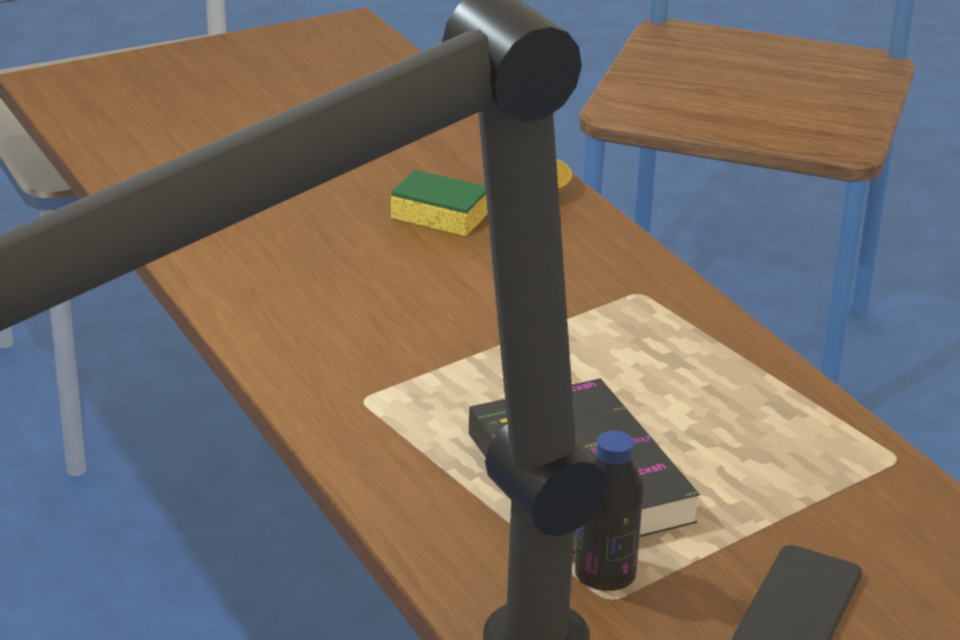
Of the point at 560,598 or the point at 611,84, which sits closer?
the point at 560,598

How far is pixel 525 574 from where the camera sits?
151.4 centimetres

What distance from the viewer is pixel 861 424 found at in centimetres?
189.3

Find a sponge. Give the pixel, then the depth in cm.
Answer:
[439,202], 218.0 cm

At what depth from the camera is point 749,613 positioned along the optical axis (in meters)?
1.636

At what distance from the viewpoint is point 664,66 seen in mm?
2999

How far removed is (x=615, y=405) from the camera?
1851 millimetres

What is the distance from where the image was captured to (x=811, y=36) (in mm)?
4277

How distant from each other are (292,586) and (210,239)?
651 millimetres

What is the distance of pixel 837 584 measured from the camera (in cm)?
167.1

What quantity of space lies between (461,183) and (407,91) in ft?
3.272

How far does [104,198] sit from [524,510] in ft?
1.525

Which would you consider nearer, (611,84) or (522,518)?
(522,518)

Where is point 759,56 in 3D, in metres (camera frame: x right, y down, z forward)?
(0.431, -0.406, 3.041)

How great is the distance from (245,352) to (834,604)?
65.5 cm

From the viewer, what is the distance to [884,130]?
2.828m

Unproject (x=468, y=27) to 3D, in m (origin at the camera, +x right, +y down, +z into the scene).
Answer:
(-0.007, -0.189, 1.277)

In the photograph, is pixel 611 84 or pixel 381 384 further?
pixel 611 84
